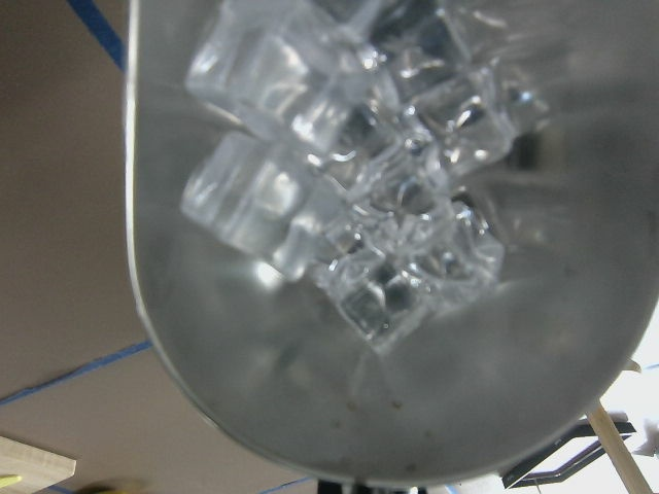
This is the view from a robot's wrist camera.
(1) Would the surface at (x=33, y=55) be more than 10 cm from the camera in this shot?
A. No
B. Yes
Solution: B
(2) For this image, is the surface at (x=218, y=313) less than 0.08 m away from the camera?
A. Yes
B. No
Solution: B
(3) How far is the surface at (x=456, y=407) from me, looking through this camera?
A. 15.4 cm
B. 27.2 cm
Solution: A
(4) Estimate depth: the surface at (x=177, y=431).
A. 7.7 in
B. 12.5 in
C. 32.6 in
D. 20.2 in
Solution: D
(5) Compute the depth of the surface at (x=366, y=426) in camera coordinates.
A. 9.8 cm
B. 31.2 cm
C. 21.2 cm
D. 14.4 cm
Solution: D
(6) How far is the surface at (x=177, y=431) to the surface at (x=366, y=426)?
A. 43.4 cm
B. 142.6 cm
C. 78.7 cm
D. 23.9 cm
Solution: A
